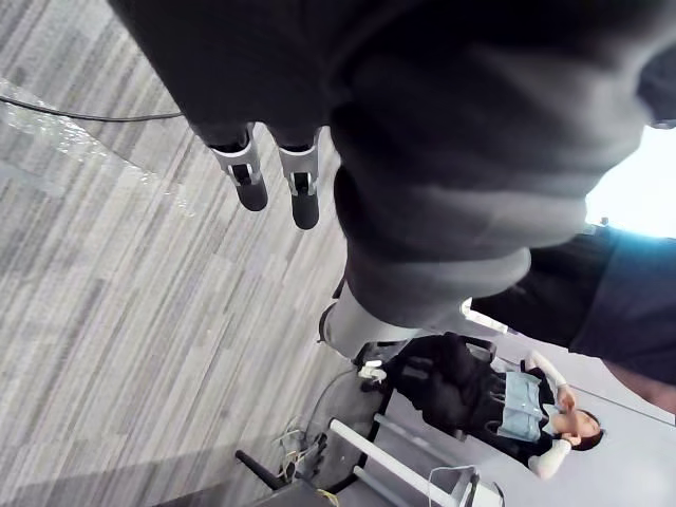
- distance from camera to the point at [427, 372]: 168 cm
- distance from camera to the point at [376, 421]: 229 cm
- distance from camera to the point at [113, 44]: 54 cm
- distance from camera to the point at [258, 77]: 7 cm
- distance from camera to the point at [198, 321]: 84 cm
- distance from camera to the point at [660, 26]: 4 cm
